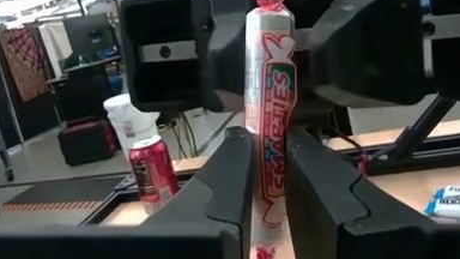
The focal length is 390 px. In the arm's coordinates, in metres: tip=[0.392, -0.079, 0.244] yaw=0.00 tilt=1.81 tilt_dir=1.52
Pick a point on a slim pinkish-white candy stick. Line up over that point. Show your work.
Slim pinkish-white candy stick: at (270, 85)
Spot straight below the gripper: (265, 144)
Gap right in the picture ≈ 0.004 m
Gap up in the picture ≈ -0.004 m
Picture right, in the arm's axes = (cos(yaw), sin(yaw)) = (cos(0.00), sin(0.00)) = (1.000, 0.000)
Picture up, in the arm's axes = (-sin(yaw), cos(yaw)) = (0.000, 1.000)
Move = gap right × picture right + gap up × picture up = 0.004 × (1.000, 0.000) + (-0.004) × (0.000, 1.000) = (0.004, -0.004) m
Target = tip + move = (0.392, -0.079) + (0.004, -0.004) = (0.396, -0.083) m
Length of the move = √(0.004² + (-0.004)²) = 0.006 m
Lined up already (within 0.02 m)? 0.006 < 0.02, so yes
